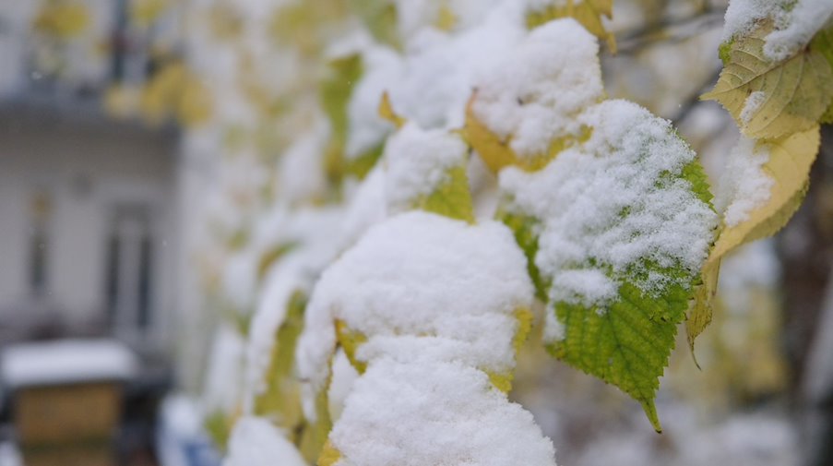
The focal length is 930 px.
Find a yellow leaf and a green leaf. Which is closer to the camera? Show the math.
Yellow leaf: at (761, 218), depth ≈ 26.5 cm
Green leaf: at (282, 371), depth ≈ 42.9 cm
Depths: 26.5 < 42.9
Closer: yellow leaf
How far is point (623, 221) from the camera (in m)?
0.292
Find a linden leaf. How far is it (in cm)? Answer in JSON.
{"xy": [616, 244], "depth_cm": 29.2}
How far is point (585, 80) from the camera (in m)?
0.324
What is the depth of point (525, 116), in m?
0.336
